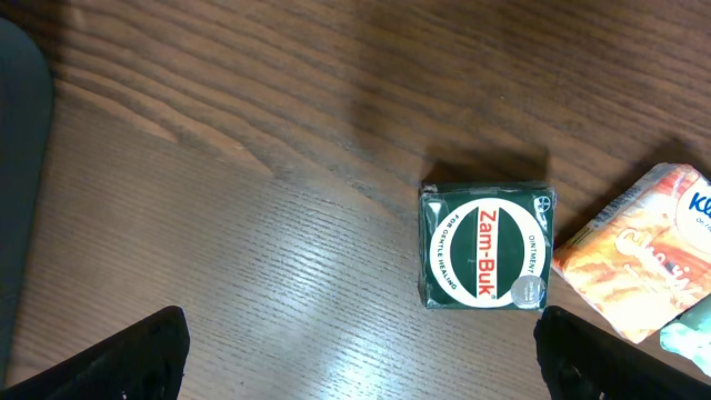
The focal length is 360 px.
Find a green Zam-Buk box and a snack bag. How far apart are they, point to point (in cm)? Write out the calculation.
Green Zam-Buk box: at (484, 221), depth ≈ 17.2 cm
Snack bag: at (633, 261), depth ≈ 16.6 cm
Gap across the image ≈ 7.0 cm
Depth gap = 17.2 − 16.6 = 0.6 cm
Straight-line distance = √(gap across the image² + depth gap²) = √(7.0² + 0.6²) = 7.0 cm
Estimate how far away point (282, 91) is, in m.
0.196
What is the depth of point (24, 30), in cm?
20.6
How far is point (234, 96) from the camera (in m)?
0.200
